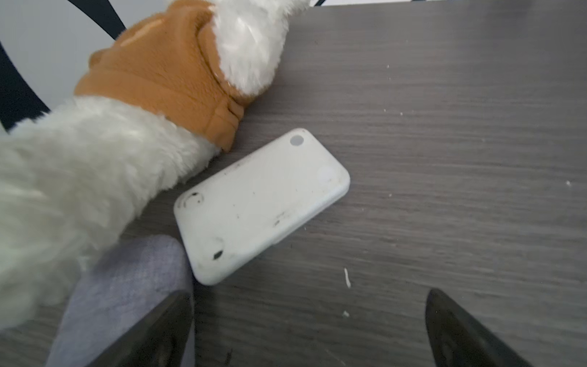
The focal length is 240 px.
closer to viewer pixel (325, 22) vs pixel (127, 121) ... Pixel (127, 121).
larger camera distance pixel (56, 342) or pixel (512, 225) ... Pixel (512, 225).
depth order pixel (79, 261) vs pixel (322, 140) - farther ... Pixel (322, 140).
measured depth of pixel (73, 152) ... 11 cm.
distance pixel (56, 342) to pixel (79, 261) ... 5 cm.
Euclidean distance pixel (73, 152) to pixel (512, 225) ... 24 cm.
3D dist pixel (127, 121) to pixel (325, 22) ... 33 cm.
